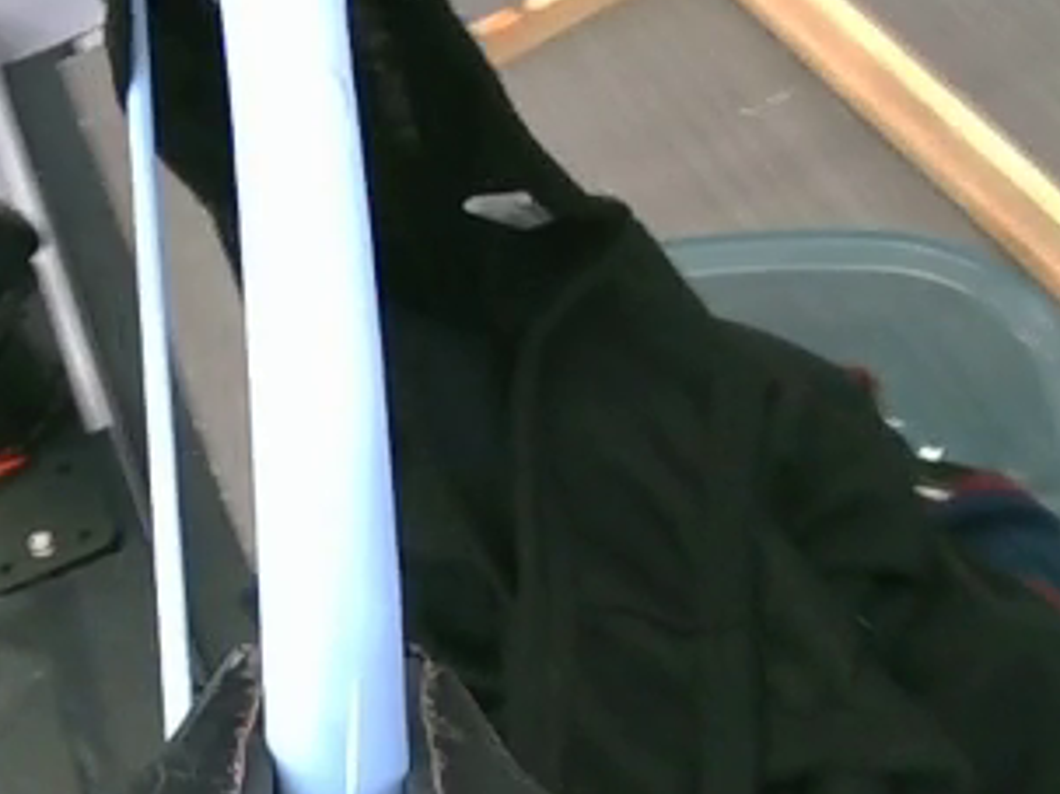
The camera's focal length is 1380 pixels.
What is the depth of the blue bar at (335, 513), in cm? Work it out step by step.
True size: about 1.1 cm
Edges: (256, 518), (393, 511)
Apparent size = sqrt((393 - 256)^2 + (518 - 511)^2) = 137 px
Depth = focal length * true size / apparent size = 1380 * 1.1 / 137 = 11.1 cm
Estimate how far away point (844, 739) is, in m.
0.317
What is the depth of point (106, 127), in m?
0.782
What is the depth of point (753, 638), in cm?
32.2
